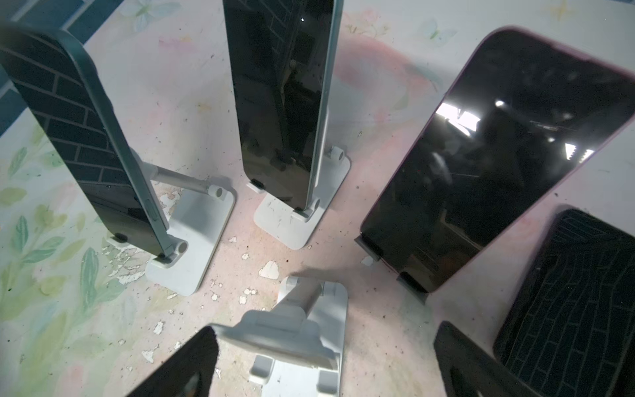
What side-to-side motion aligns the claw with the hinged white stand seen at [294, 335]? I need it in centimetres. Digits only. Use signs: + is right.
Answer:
-1.4
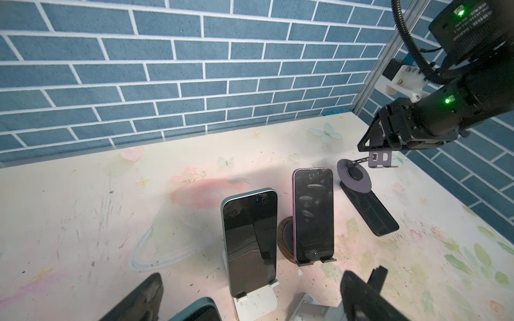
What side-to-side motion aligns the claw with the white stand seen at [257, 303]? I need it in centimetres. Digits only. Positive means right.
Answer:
1.1
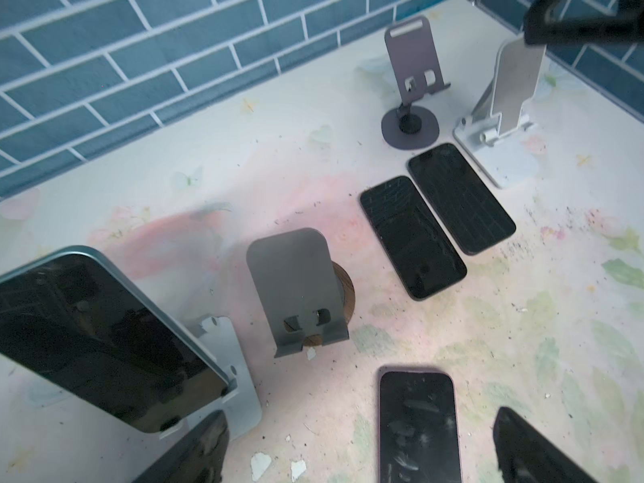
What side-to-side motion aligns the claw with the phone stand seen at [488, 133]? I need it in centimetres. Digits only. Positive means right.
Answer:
15.7
